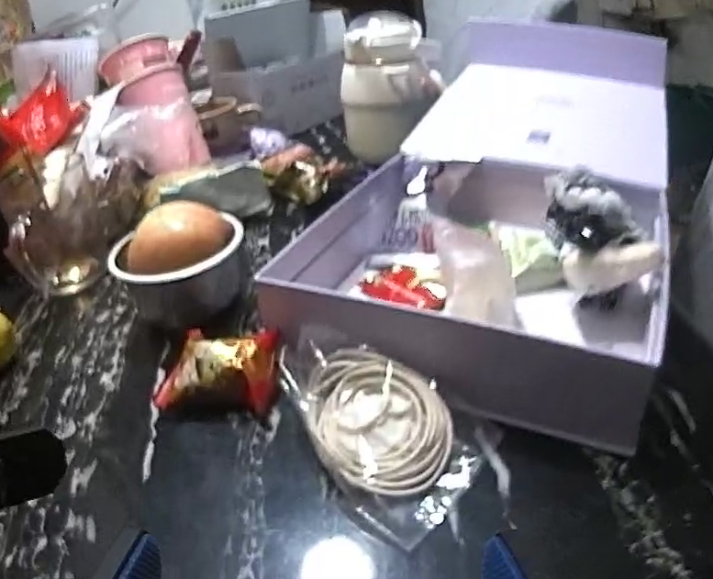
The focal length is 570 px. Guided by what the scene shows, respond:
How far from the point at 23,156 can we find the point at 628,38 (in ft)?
2.012

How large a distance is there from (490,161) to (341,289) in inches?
6.54

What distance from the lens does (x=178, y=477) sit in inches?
10.80

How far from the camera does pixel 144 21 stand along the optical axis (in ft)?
3.285

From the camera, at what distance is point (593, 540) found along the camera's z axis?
21.9cm

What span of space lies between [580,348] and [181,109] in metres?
0.469

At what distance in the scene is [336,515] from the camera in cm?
24.6

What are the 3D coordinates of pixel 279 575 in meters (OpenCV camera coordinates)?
(-0.033, 0.123, 0.221)

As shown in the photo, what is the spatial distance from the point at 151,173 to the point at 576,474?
48.6 centimetres

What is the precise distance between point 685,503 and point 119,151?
522 millimetres

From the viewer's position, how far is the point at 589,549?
0.215 m

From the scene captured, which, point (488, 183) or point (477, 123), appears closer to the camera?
point (488, 183)

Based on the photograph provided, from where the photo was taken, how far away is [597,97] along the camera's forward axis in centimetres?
51.2

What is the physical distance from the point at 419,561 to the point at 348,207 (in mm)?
259

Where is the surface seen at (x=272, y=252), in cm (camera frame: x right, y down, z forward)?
(-7.0, -3.1, 47.2)

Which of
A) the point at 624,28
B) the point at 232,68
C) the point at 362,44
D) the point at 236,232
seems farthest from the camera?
the point at 624,28

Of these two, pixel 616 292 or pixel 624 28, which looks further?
pixel 624 28

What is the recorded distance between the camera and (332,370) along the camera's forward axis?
300 millimetres

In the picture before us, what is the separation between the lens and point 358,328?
30.1 cm

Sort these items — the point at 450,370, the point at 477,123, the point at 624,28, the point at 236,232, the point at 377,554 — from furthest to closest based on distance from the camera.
1. the point at 624,28
2. the point at 477,123
3. the point at 236,232
4. the point at 450,370
5. the point at 377,554

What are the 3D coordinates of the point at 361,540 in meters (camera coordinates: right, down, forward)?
(0.003, 0.111, 0.234)

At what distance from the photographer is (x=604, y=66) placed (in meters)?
0.544
